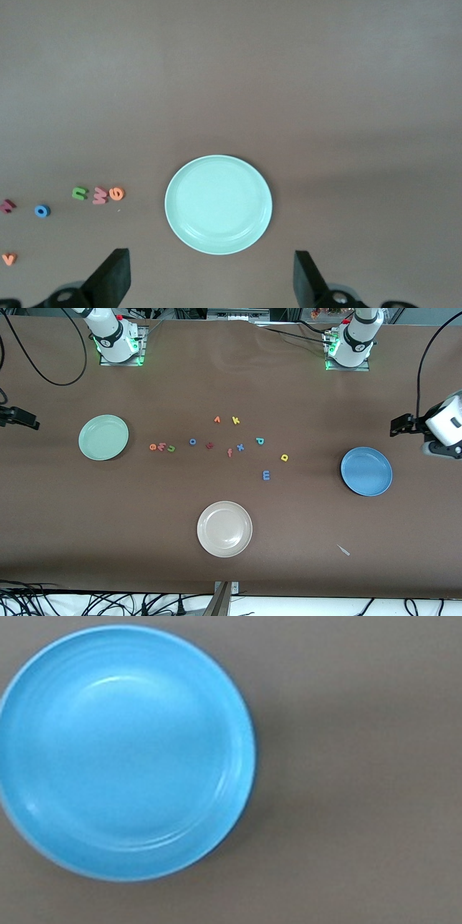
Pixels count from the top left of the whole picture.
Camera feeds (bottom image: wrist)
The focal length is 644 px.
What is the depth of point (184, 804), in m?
0.509
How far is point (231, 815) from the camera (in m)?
0.496
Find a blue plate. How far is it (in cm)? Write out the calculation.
Location: (125, 755)
Endpoints: (122, 626), (122, 881)
Apparent span = 881 - 626 = 255 px
Real span ≈ 19.6 cm
Distance = focal length × real span / apparent span = 644 × 19.6 / 255 = 49.5 cm
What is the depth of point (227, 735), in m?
0.495
